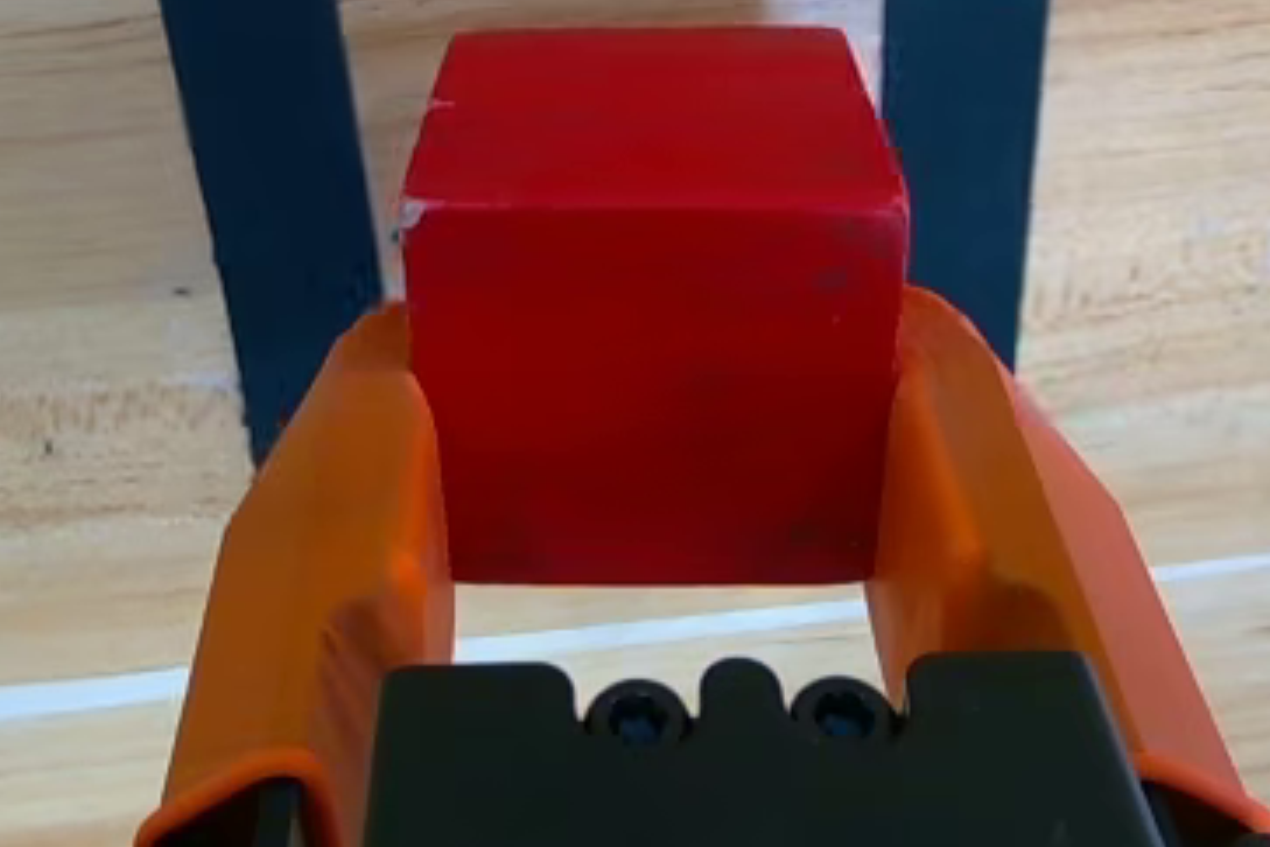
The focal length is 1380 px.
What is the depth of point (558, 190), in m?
0.11
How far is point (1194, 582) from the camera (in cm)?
20.3
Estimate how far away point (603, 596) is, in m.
0.20
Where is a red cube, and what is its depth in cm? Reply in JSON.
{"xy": [655, 222], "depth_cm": 11.0}
